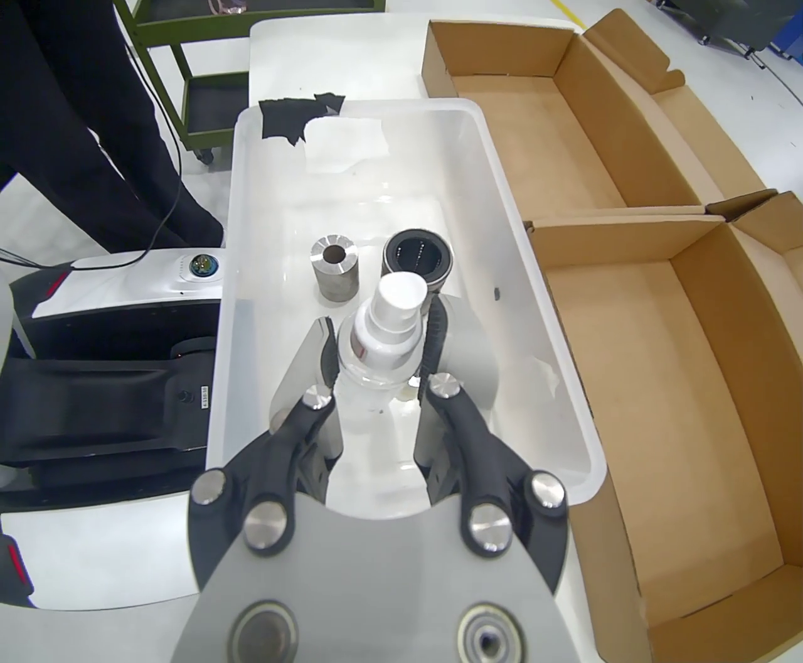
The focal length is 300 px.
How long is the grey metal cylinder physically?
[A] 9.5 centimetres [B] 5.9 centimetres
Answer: B
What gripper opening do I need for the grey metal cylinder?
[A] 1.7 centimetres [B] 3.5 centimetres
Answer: B
